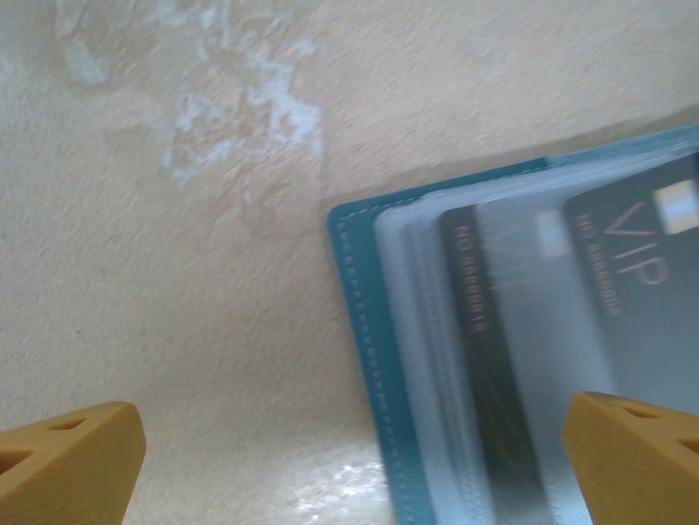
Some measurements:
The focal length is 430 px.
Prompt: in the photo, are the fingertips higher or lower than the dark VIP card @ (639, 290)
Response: In the photo, the fingertips appear lower than the dark VIP card @ (639, 290).

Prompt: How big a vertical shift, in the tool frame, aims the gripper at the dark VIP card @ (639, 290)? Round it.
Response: Nudge it 2 centimeters up.

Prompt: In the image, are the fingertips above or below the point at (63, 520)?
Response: The fingertips appear above the point at (63, 520) in the image.

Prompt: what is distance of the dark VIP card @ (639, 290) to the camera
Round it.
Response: I'd estimate 10 centimeters.

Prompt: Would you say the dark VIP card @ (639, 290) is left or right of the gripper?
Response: Right, I think.

